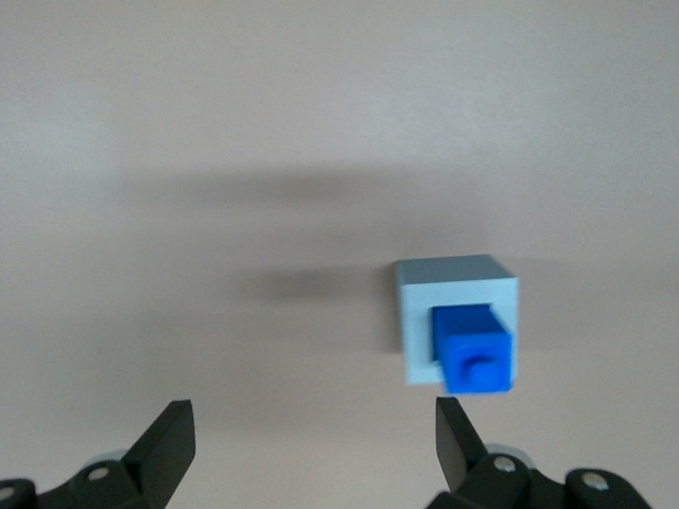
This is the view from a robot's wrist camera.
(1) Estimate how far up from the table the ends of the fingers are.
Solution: I'd estimate 26.4 cm.
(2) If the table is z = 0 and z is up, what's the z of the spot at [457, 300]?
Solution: Its height is 7.4 cm.
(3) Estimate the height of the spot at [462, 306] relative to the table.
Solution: It's 7.5 cm up.
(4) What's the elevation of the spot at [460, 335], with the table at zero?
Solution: Its height is 11.6 cm.
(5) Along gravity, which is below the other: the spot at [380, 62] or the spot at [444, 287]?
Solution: The spot at [380, 62] is lower.
